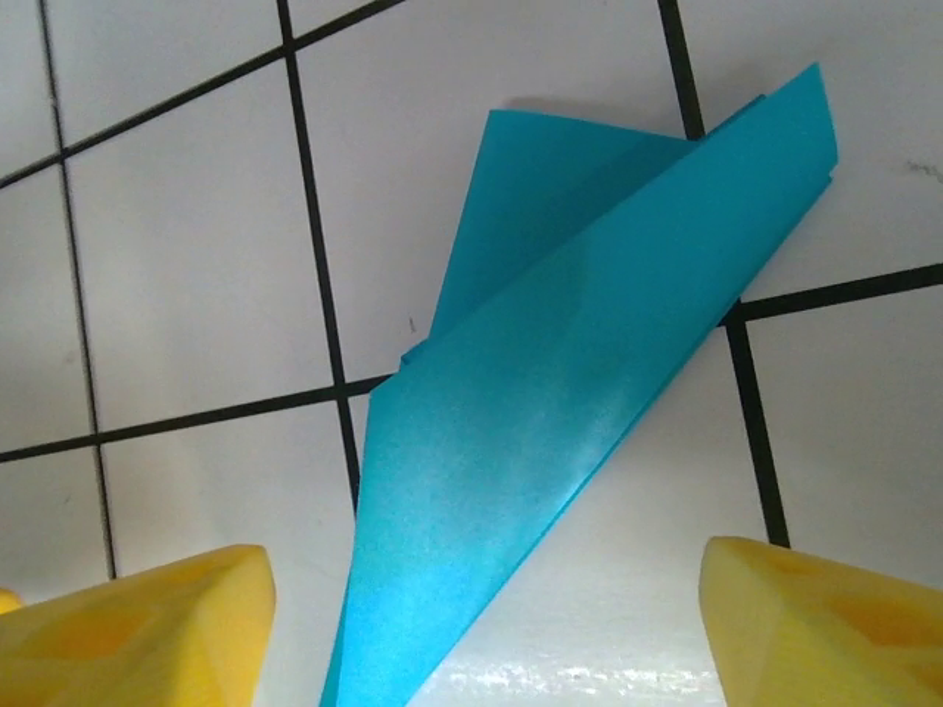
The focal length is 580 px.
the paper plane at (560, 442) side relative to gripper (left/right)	right
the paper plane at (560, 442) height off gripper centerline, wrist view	up: 2 millimetres
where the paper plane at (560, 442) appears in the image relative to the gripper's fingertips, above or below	above
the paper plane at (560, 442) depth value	122 millimetres
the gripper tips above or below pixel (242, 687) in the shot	above
